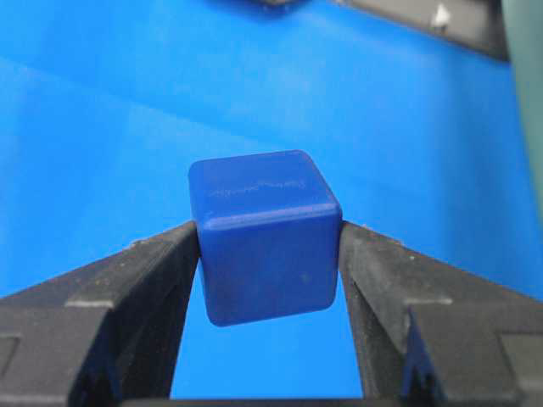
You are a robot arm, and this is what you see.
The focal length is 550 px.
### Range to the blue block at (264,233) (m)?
It's 0.138 m away.

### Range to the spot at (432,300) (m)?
It's 0.090 m away.

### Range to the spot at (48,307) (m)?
It's 0.087 m away.

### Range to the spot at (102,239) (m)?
It's 0.350 m away.

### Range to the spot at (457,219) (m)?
It's 0.435 m away.

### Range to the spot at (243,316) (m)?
It's 0.151 m away.

